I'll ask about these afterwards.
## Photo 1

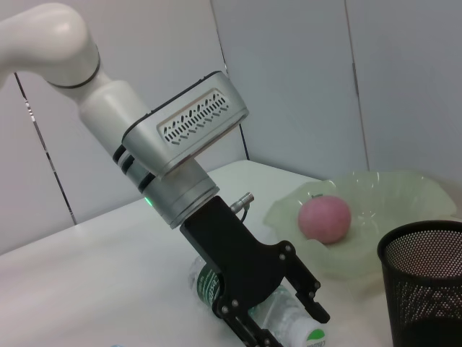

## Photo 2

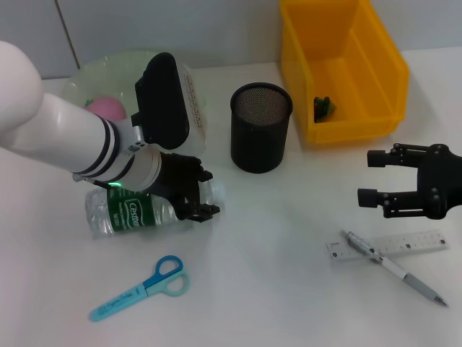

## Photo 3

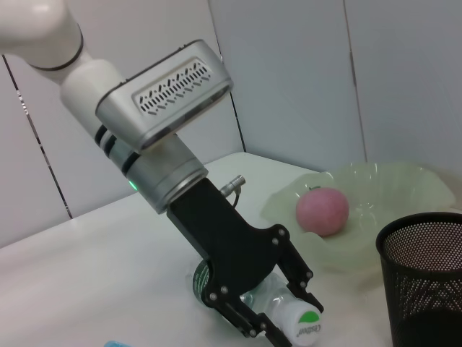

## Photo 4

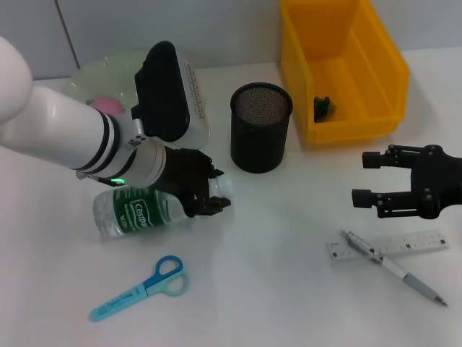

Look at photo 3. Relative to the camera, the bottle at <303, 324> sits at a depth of 0.36m.
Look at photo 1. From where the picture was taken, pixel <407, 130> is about 0.57m away.
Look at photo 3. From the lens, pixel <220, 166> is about 0.95m away.
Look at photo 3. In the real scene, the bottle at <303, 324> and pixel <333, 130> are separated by 0.41m, point to point.
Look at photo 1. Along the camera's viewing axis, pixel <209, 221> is 0.36m out.
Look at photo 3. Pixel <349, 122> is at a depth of 0.66m.
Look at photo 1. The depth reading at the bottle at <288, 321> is 0.37m.
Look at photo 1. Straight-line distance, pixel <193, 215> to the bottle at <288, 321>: 0.12m.
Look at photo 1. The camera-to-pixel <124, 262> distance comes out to 0.66m.
